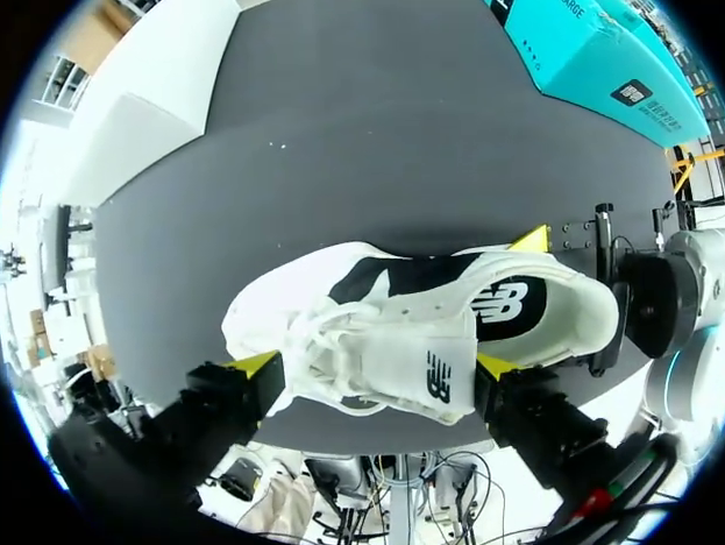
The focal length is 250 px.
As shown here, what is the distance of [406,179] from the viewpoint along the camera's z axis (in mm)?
202

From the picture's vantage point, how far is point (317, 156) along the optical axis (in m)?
0.21

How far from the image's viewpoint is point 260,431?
0.814 feet

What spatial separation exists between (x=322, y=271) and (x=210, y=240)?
15.4 cm

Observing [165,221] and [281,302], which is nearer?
[281,302]

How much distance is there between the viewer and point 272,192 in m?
0.22

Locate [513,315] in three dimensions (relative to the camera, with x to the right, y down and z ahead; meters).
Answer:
(0.115, 0.033, 0.159)

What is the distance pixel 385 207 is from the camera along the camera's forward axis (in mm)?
206

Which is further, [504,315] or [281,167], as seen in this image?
[281,167]

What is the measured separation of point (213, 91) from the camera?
21.4 cm

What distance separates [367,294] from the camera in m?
0.15

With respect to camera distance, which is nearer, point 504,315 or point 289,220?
point 504,315

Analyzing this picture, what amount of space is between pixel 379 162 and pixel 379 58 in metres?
0.14

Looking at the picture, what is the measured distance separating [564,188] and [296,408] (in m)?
0.38

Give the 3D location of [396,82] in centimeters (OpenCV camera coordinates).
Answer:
(3.3, -19.3, 19.2)

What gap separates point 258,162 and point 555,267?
0.878ft

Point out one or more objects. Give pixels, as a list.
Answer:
- tongue [429,369]

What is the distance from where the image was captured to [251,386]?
0.07m
